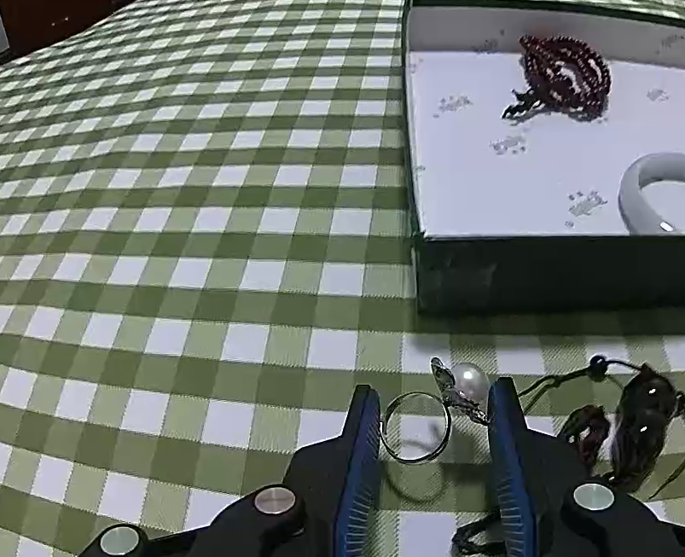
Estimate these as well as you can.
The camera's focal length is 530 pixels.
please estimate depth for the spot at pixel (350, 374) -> Approximately 15.4 cm.
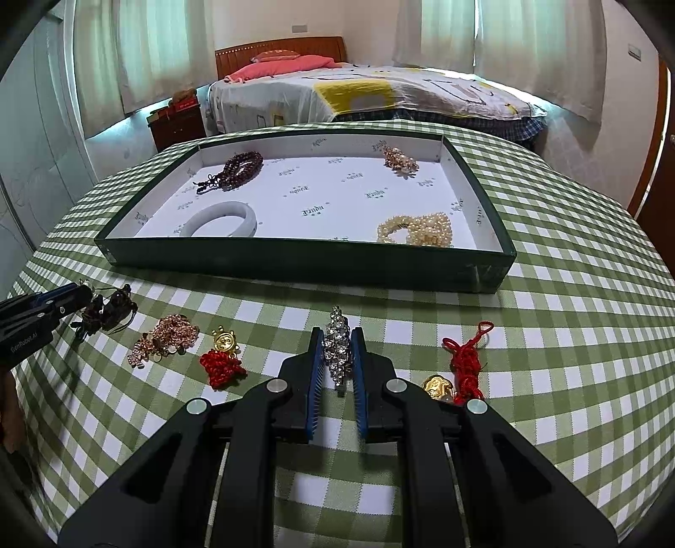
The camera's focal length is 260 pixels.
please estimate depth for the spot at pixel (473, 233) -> Approximately 17.9 cm.
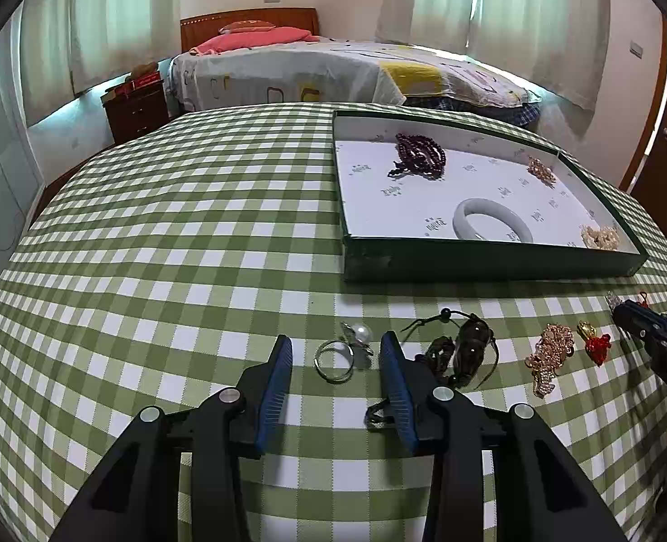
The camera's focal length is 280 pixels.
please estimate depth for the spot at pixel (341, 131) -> Approximately 27.5 cm.
